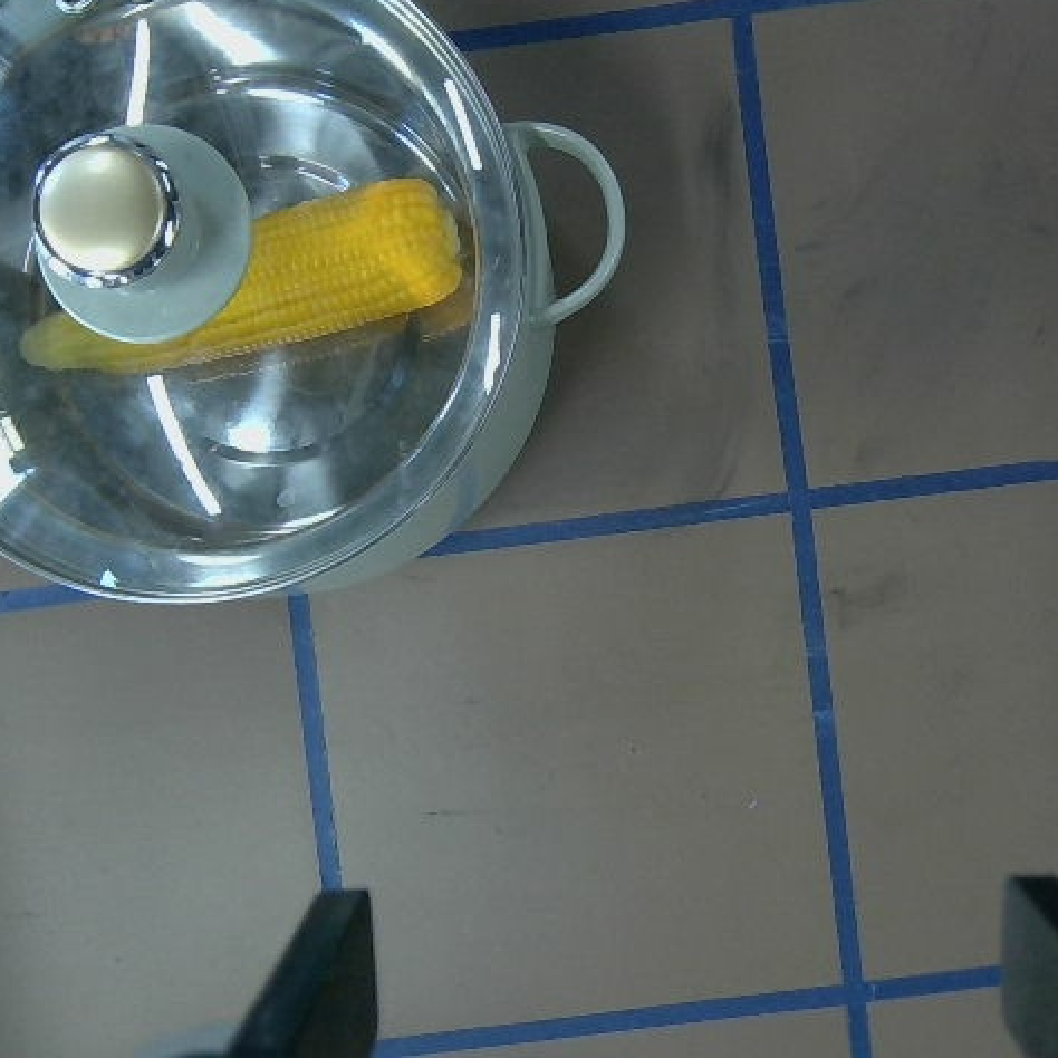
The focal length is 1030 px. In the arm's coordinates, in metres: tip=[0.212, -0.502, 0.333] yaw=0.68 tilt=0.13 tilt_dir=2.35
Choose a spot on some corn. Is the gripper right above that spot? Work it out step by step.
Corn: pixel (362, 255)
Where the gripper would land: (641, 672)
Offset right in the picture ≈ -0.105 m
Offset up in the picture ≈ 0.171 m
Picture right, in the arm's axes = (cos(yaw), sin(yaw)) = (cos(0.68), sin(0.68)) = (0.778, 0.629)
Picture up, in the arm's axes = (-sin(yaw), cos(yaw)) = (-0.629, 0.778)
Move = offset right * picture right + offset up * picture up = -0.105 * (0.778, 0.629) + 0.171 * (-0.629, 0.778) = (-0.189, 0.067) m
Goal = tip + move = (0.212, -0.502) + (-0.189, 0.067) = (0.023, -0.435) m
Length of the move = sqrt((-0.189)^2 + 0.067^2) = 0.201 m
Lined up (within 0.02 m)? 0.201 >= 0.02, so no
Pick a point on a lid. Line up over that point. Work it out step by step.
Lid: pixel (175, 478)
Where the gripper would land: (641, 672)
Offset right in the picture ≈ -0.186 m
Offset up in the picture ≈ 0.089 m
Picture right, in the arm's axes = (cos(yaw), sin(yaw)) = (cos(0.68), sin(0.68)) = (0.778, 0.629)
Picture up, in the arm's axes = (-sin(yaw), cos(yaw)) = (-0.629, 0.778)
Move = offset right * picture right + offset up * picture up = -0.186 * (0.778, 0.629) + 0.089 * (-0.629, 0.778) = (-0.201, -0.048) m
Goal = tip + move = (0.212, -0.502) + (-0.201, -0.048) = (0.011, -0.550) m
Length of the move = sqrt((-0.201)^2 + (-0.048)^2) = 0.207 m
Lined up to begin with (within 0.02 m)? 0.207 >= 0.02, so no
